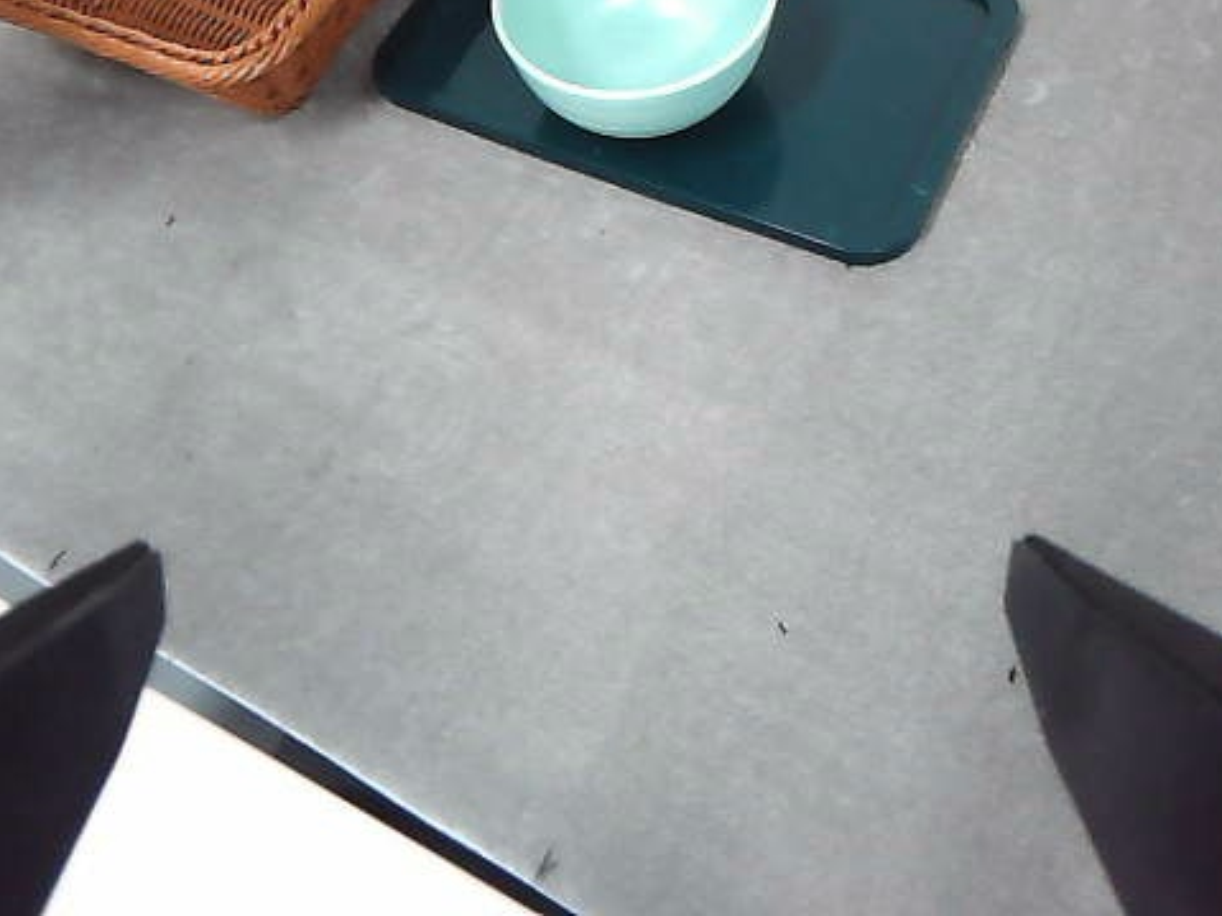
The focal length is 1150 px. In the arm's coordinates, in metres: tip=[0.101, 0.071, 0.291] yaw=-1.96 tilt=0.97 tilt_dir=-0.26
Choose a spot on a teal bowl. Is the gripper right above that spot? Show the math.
Teal bowl: pixel (633, 3)
Going straight down, the gripper lands at: (753, 901)
Offset right in the picture ~ -0.025 m
Offset up in the picture ~ 0.362 m
Picture right, in the arm's axes = (cos(yaw), sin(yaw)) = (cos(-1.96), sin(-1.96)) = (-0.379, -0.925)
Picture up, in the arm's axes = (-sin(yaw), cos(yaw)) = (0.925, -0.379)
Move = offset right * picture right + offset up * picture up = -0.025 * (-0.379, -0.925) + 0.362 * (0.925, -0.379) = (0.344, -0.114) m
Target = tip + move = (0.101, 0.071) + (0.344, -0.114) = (0.445, -0.043) m
Length of the move = sqrt(0.344**2 + (-0.114)**2) = 0.362 m
Lined up (within 0.02 m)? 0.362 >= 0.02, so no
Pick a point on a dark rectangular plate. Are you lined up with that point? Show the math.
Dark rectangular plate: pixel (832, 151)
Going straight down, the gripper lands at: (753, 901)
Offset right in the picture ~ 0.055 m
Offset up in the picture ~ 0.280 m
Picture right, in the arm's axes = (cos(yaw), sin(yaw)) = (cos(-1.96), sin(-1.96)) = (-0.379, -0.925)
Picture up, in the arm's axes = (-sin(yaw), cos(yaw)) = (0.925, -0.379)
Move = offset right * picture right + offset up * picture up = 0.055 * (-0.379, -0.925) + 0.280 * (0.925, -0.379) = (0.238, -0.157) m
Target = tip + move = (0.101, 0.071) + (0.238, -0.157) = (0.339, -0.086) m
Length of the move = sqrt(0.238**2 + (-0.157)**2) = 0.285 m
Lined up (within 0.02 m)? 0.285 >= 0.02, so no
